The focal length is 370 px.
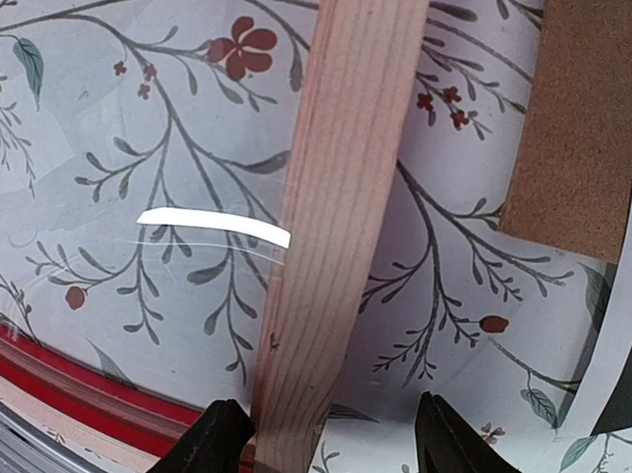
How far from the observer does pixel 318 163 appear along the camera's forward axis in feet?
0.202

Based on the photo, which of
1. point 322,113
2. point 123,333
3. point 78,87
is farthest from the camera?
point 123,333

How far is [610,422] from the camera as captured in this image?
3.44 inches

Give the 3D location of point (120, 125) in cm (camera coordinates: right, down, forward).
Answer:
(-5.1, -2.8, 8.2)

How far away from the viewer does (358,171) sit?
61mm

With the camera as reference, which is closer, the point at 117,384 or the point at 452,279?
the point at 452,279

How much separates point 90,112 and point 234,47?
44 millimetres

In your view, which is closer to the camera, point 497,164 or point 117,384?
point 497,164

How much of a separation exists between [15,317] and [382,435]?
14.3cm

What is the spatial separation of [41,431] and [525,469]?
0.222 metres

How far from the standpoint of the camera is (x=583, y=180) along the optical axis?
71 mm

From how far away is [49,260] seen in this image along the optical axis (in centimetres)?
9.7

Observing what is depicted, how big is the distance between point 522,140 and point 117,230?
0.105m

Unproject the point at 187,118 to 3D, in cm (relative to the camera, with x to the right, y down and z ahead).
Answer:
(-3.0, -2.8, 8.0)

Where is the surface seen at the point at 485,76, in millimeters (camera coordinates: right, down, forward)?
(38, -35, 70)

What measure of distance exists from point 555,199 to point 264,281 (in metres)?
0.074

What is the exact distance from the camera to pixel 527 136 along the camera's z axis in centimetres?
7.0

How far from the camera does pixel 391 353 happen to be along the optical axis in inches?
3.63

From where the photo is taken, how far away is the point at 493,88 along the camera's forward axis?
7.0cm

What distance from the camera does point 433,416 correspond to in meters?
0.082

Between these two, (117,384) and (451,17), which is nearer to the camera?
(451,17)

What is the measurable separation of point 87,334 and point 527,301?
135mm

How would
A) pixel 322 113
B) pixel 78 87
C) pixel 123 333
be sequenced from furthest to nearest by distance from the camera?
pixel 123 333 → pixel 78 87 → pixel 322 113
